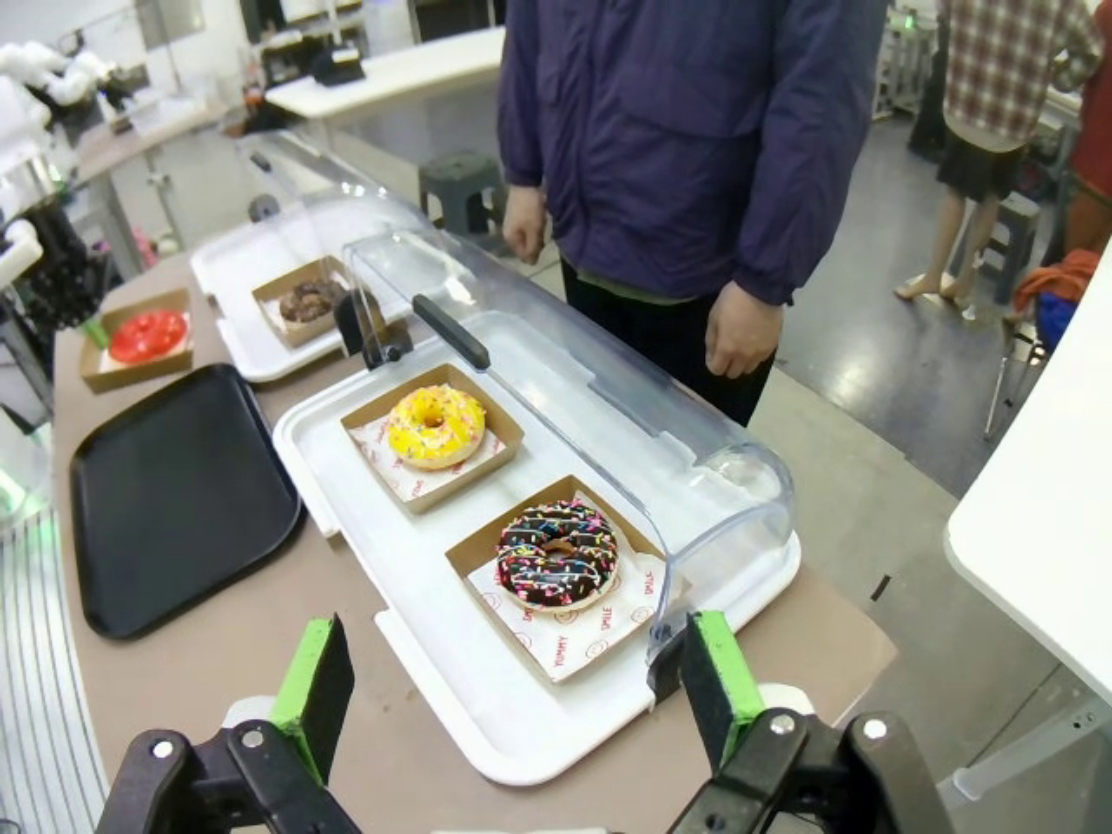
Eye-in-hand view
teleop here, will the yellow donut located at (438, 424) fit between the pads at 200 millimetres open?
Yes.
